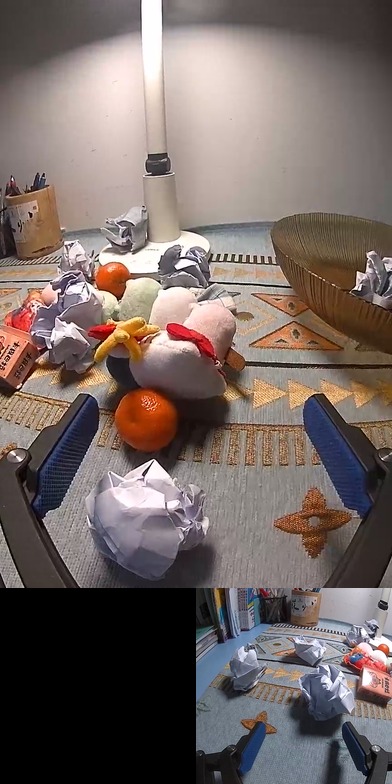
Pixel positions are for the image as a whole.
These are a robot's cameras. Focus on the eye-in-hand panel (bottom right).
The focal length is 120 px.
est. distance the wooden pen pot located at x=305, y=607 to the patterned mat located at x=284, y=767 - 388 mm.
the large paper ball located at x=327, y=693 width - 47 mm.
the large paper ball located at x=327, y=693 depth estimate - 110 mm.
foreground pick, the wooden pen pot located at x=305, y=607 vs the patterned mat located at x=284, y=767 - The patterned mat.
